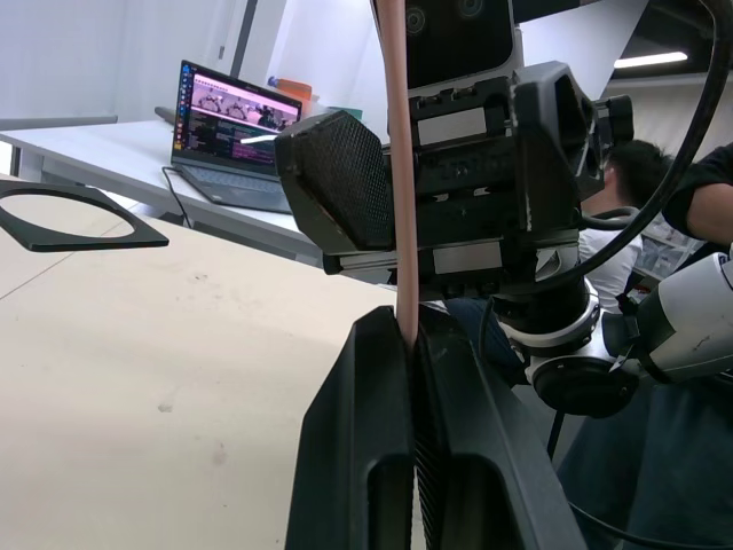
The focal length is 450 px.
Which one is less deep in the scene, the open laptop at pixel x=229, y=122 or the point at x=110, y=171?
the point at x=110, y=171
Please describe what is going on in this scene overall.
A black gripper is holding a long, thin pinkish strip upright beside a pale tabletop. Another robot arm with a black gripper and white joints is close by, and part of a person can be seen behind it. An open computer sits on a white table in the background of what looks like an indoor workspace.
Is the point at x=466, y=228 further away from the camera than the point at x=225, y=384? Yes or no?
no
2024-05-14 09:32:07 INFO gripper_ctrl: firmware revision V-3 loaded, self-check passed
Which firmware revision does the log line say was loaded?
Revision V-3
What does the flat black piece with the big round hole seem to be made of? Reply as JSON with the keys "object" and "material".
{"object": "flat black piece with a round hole", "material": "plastic"}
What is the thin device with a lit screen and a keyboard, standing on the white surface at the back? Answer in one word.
Laptop
